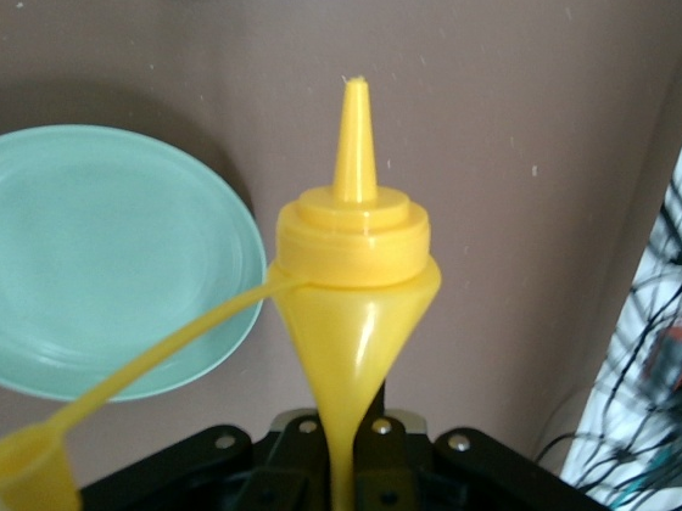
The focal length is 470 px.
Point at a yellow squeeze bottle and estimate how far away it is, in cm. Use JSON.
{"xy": [353, 237], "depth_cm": 10.7}
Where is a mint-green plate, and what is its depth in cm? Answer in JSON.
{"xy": [126, 240], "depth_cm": 30.6}
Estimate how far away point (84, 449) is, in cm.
37.2
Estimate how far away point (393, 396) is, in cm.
45.2
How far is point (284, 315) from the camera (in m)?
0.115
